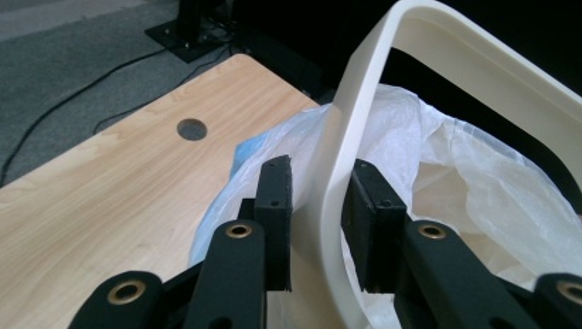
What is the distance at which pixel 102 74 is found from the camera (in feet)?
4.41

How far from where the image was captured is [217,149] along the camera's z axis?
0.51 m

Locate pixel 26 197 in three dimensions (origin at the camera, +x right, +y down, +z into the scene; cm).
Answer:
(-32.6, 4.1, 37.2)

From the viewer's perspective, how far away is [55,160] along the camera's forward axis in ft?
1.35

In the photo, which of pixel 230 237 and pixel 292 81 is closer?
pixel 230 237

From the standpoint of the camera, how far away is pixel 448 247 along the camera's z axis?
6.6cm

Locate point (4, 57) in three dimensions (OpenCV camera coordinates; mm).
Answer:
(-1164, -435, 1234)

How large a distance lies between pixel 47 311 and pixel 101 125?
1058mm

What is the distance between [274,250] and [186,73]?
63.03 inches

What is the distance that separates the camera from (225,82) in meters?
0.61

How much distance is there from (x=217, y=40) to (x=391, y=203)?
184.6 centimetres

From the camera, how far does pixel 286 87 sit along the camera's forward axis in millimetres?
664

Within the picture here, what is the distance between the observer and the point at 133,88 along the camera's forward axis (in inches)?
53.31

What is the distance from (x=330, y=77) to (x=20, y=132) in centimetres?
124.9

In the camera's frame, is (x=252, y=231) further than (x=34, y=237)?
No

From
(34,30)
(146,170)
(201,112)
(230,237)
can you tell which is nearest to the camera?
(230,237)

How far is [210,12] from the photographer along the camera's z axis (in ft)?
5.80
